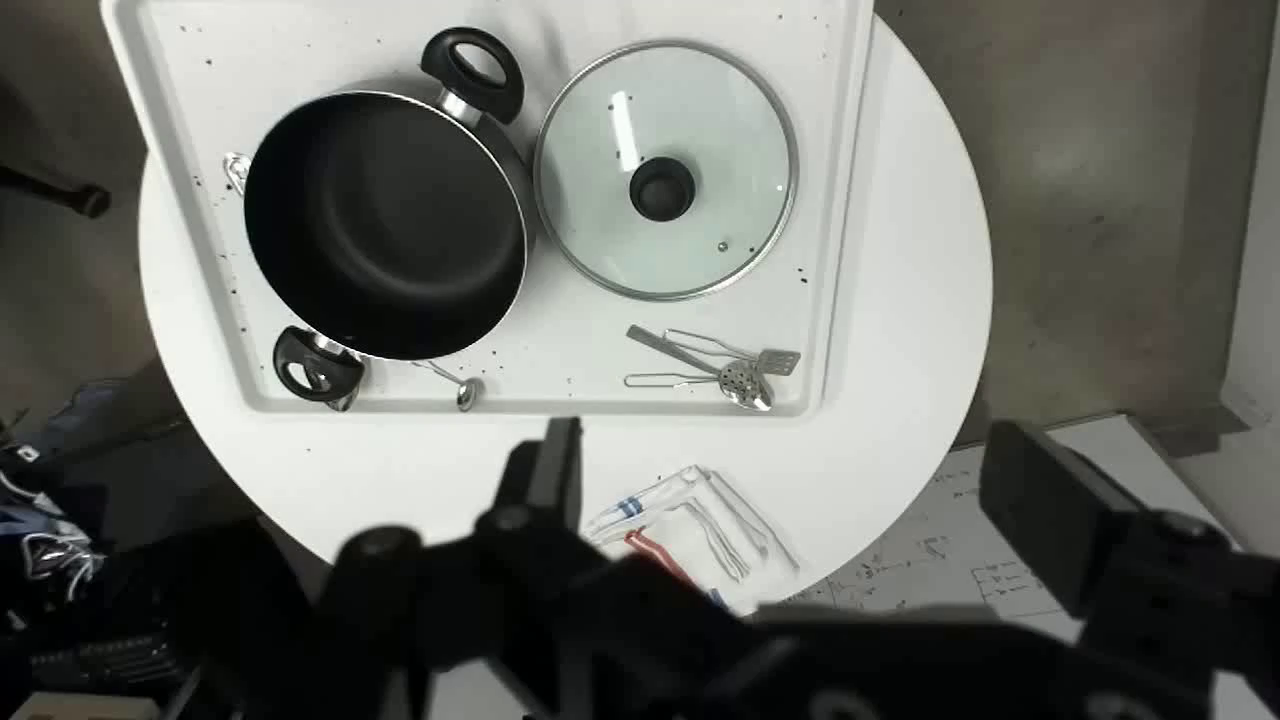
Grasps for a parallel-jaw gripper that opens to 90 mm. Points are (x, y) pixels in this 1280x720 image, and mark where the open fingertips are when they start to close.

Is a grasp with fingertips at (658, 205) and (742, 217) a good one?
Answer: No

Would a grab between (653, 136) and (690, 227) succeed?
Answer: Yes

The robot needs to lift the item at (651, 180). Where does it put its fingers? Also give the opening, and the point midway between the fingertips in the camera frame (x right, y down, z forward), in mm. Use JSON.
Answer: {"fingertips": [[620, 179], [705, 195]], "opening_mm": 78, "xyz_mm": [20, -159, 667]}

